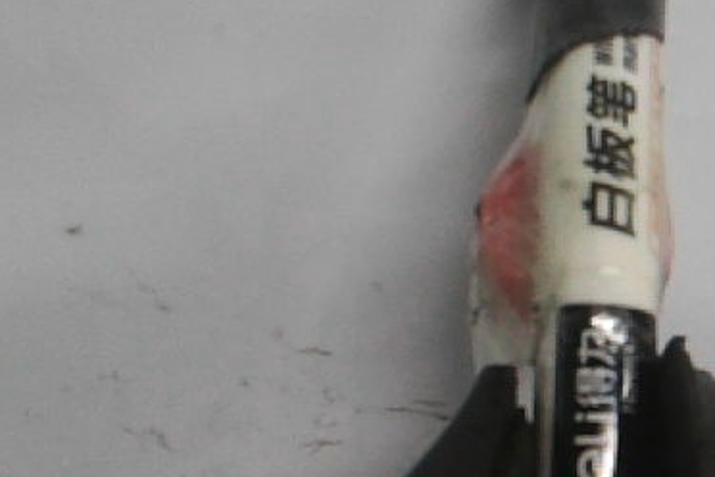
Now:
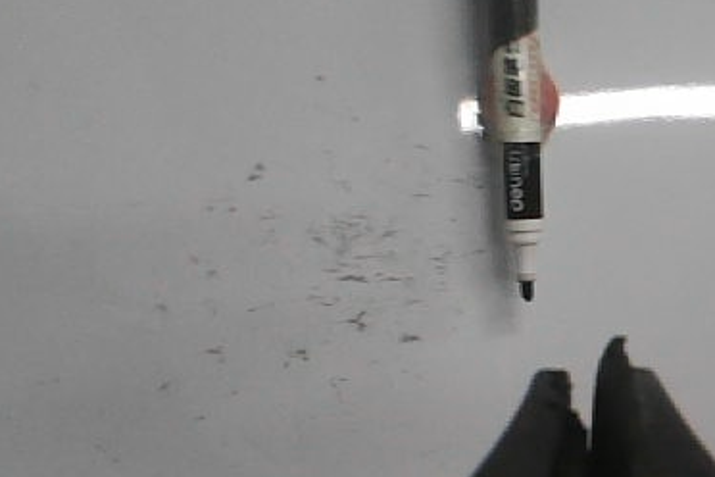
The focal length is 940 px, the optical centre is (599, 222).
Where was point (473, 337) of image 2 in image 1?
out of view
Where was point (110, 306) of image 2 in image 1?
out of view
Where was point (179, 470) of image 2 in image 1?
out of view
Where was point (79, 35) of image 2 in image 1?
out of view
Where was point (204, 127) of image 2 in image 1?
out of view
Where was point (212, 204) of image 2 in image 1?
out of view
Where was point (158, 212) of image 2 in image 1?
out of view
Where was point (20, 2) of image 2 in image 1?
out of view
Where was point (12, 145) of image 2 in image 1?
out of view
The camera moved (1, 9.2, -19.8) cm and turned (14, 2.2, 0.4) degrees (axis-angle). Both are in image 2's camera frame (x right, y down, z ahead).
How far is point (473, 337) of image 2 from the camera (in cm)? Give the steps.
In image 1: out of view, so can't triangulate
Depth ≈ 36.2 cm
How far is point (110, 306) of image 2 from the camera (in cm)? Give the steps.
In image 1: out of view, so can't triangulate
Depth ≈ 33.5 cm
